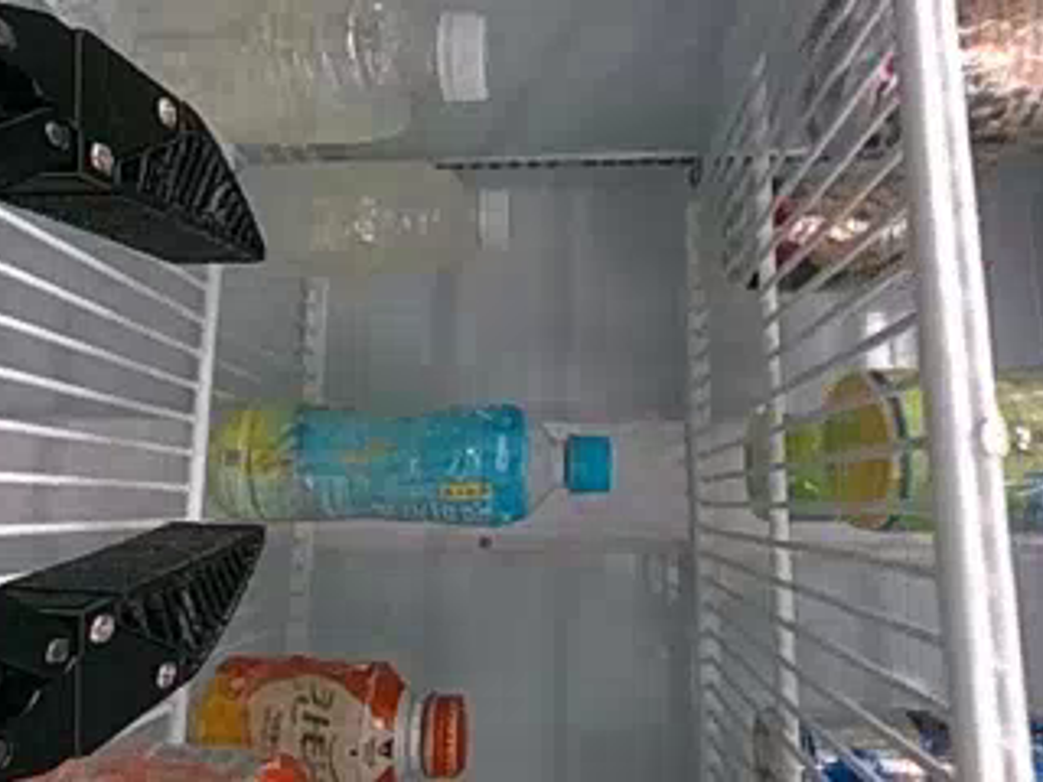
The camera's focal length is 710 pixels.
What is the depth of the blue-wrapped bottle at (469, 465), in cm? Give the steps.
True span ~ 20.2 cm
Endpoints: (210, 465), (611, 465)
Span in the image = 611 - 210 = 401 px
Distance = focal length * true span / span in the image = 710 * 20.2 / 401 = 35.8 cm
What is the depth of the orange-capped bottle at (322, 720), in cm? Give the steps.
True span ~ 13.3 cm
Endpoints: (193, 720), (467, 720)
Span in the image = 467 - 193 = 274 px
Distance = focal length * true span / span in the image = 710 * 13.3 / 274 = 34.5 cm
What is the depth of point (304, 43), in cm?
24.9
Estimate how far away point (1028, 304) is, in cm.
51.1
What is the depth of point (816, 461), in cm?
26.0
